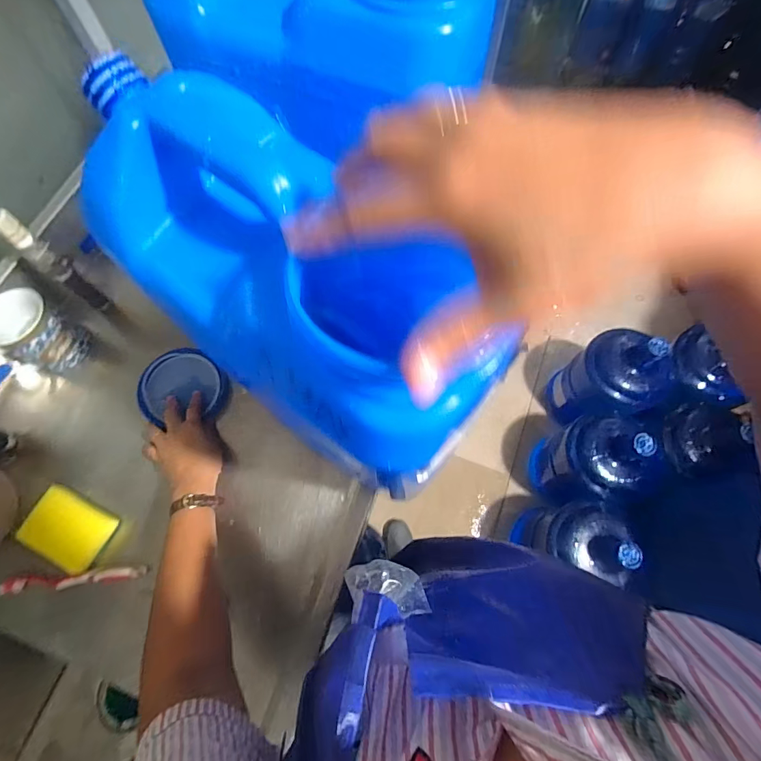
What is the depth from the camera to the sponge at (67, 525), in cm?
53.1
